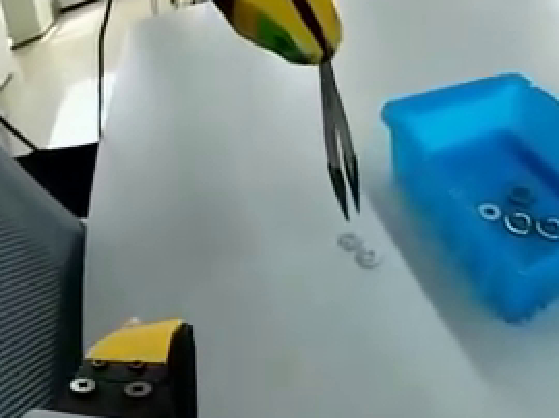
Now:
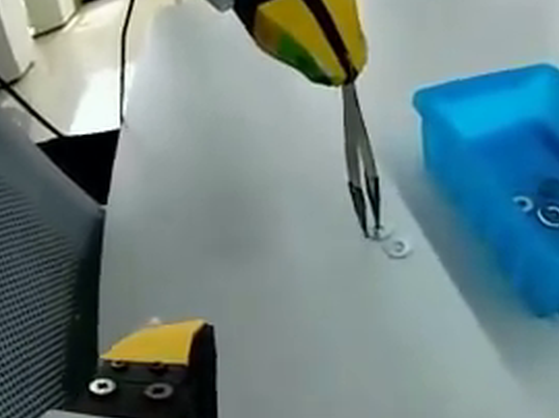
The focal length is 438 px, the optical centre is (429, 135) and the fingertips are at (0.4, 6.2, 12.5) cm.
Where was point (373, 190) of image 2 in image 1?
[352, 174]
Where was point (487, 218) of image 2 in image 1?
[455, 227]
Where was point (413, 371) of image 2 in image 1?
[384, 376]
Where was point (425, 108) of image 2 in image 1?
[393, 121]
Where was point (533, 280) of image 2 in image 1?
[500, 286]
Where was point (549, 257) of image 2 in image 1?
[517, 264]
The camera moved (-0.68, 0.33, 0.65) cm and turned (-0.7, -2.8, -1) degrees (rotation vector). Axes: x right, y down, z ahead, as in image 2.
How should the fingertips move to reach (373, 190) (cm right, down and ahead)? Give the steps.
Same point in image 1: (352, 174)
Lens distortion: too large to triangulate
Depth by eye ≈ 23.3 cm
Right of the camera = (x − centre x) × depth ÷ focal length = (373 − 429) × 23.3 ÷ 438 = -3.0 cm
Down from the camera = (y − centre y) × depth ÷ focal length = (190 − 135) × 23.3 ÷ 438 = 2.9 cm
From the fingertips = (right, down, depth) − fingertips = (-3.0, 2.9, 23.3) − (0.4, 6.2, 12.5) = (-3.4, -3.3, 10.8) cm
Between the fingers? no
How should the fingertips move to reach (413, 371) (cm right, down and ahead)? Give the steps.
Same point in image 1: (384, 376)
Lens distortion: too large to triangulate
Depth by eye ≈ 18.7 cm
Right of the camera ≈ -0.8 cm
Down from the camera ≈ 11.3 cm
From the fingertips = (right, down, depth) − fingertips = (-0.8, 11.3, 18.7) − (0.4, 6.2, 12.5) = (-1.2, 5.1, 6.2) cm
Between the fingers? no
